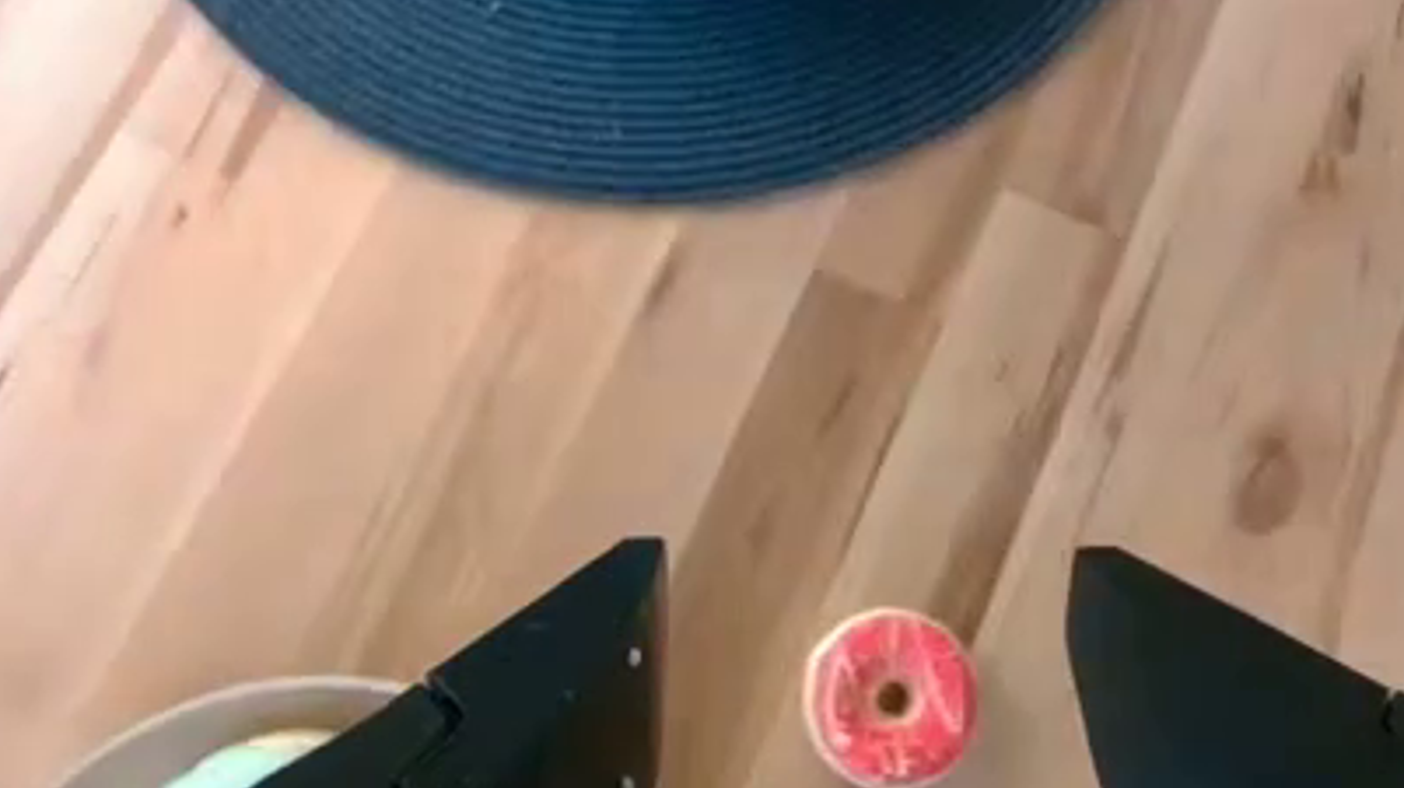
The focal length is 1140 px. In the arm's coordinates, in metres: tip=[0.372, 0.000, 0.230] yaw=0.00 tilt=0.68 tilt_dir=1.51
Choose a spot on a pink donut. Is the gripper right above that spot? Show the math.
Pink donut: pixel (891, 702)
Spot straight below the gripper: (795, 733)
Gap right in the picture ≈ 0.026 m
Gap up in the picture ≈ 0.008 m
Picture right, in the arm's axes = (cos(yaw), sin(yaw)) = (cos(0.00), sin(0.00)) = (1.000, 0.000)
Picture up, in the arm's axes = (-sin(yaw), cos(yaw)) = (0.000, 1.000)
Move = gap right × picture right + gap up × picture up = 0.026 × (1.000, 0.000) + 0.008 × (0.000, 1.000) = (0.026, 0.008) m
New position = tip + move = (0.372, 0.000) + (0.026, 0.008) = (0.398, 0.008) m
Distance to move = √(0.026² + 0.008²) = 0.027 m
Lined up (within 0.02 m)? 0.027 ≥ 0.02, so no
